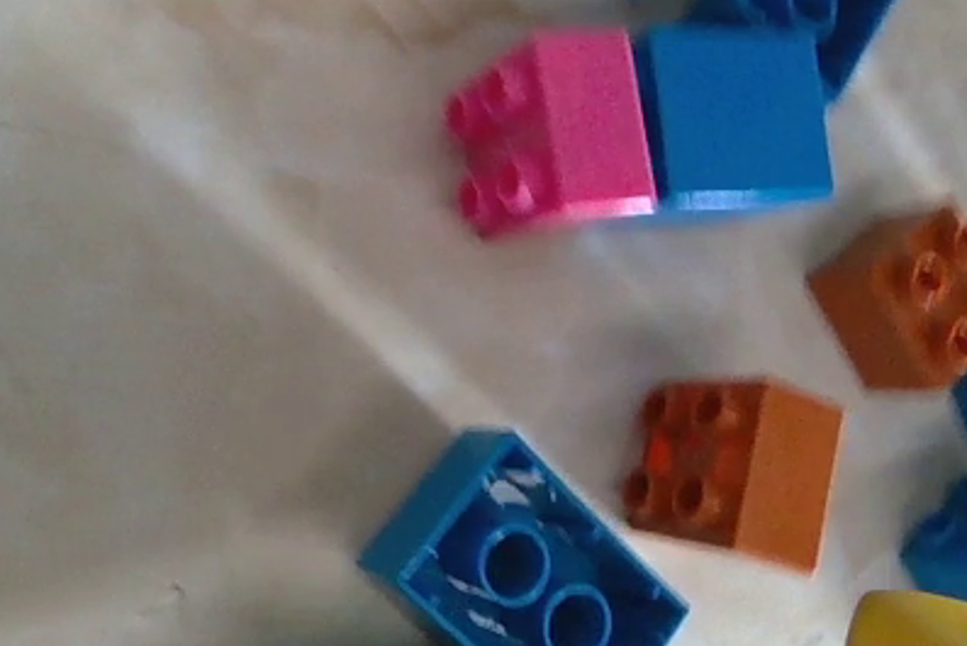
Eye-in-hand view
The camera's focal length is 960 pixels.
Operator: After a horizontal flip of the picture, would the blue lego at 493,547 sit further to the right or left than the orange brick at 736,471?
Robot: Right.
Operator: Which way would a fan aimed from the blue lego at 493,547 at the orange brick at 736,471 push the air, right or left as seen by the camera?
Robot: Right.
